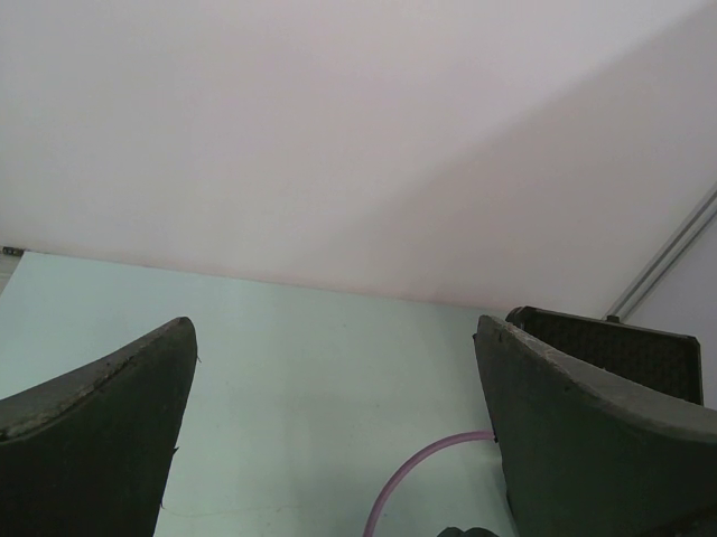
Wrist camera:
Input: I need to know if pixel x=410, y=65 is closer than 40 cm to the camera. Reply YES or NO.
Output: NO
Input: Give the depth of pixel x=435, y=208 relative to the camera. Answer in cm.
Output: 80.5 cm
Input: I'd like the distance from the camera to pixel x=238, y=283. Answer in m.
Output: 0.801 m
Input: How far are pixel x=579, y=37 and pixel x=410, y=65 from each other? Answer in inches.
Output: 9.3 in
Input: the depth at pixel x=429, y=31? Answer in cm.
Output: 62.3 cm
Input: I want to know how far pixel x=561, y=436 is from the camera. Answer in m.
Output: 0.093 m
